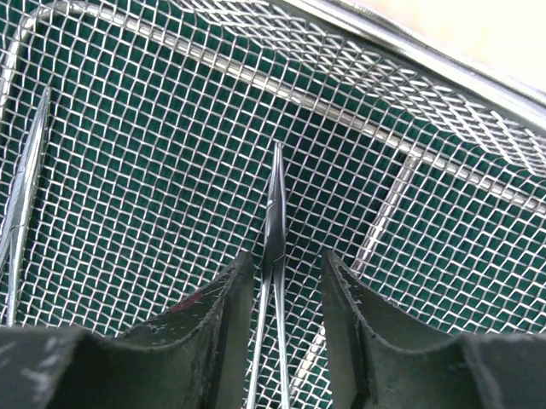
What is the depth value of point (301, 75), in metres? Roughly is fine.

0.14 m

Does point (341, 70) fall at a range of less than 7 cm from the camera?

no

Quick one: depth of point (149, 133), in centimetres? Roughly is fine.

15 cm

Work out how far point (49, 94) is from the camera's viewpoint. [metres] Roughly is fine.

0.14 m

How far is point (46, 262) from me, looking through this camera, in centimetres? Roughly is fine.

16 cm

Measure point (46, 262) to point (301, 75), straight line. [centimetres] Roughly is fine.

13 cm

